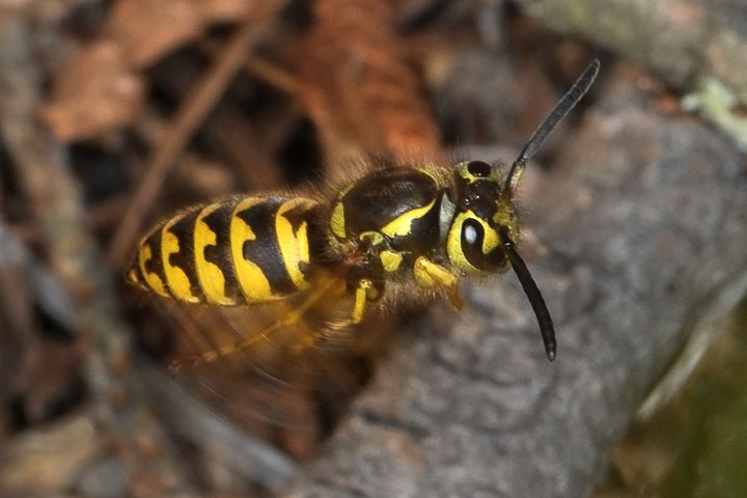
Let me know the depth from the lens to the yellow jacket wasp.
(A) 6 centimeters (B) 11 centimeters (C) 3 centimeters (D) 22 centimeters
A

